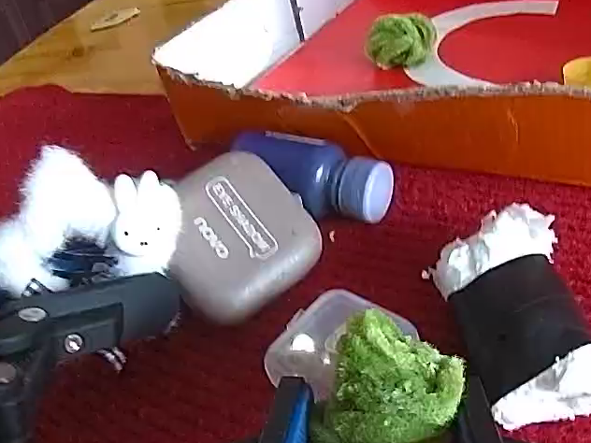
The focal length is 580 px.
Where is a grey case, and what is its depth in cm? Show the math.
Pixel: (245, 236)
Endpoints: (189, 173), (276, 297)
Size in pixels = sqrt((276 - 189)^2 + (297 - 173)^2) = 151 px
Real size ≈ 4.6 cm
Distance from the camera = focal length * real size / size in pixels = 580 * 4.6 / 151 = 17.7 cm
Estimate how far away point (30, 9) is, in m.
1.130
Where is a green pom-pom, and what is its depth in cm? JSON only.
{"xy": [390, 391], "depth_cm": 10.7}
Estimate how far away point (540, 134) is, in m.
0.175
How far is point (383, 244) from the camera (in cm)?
19.2
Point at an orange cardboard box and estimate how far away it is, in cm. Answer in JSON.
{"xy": [521, 138], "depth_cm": 18.0}
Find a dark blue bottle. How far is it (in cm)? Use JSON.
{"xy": [324, 180], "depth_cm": 19.4}
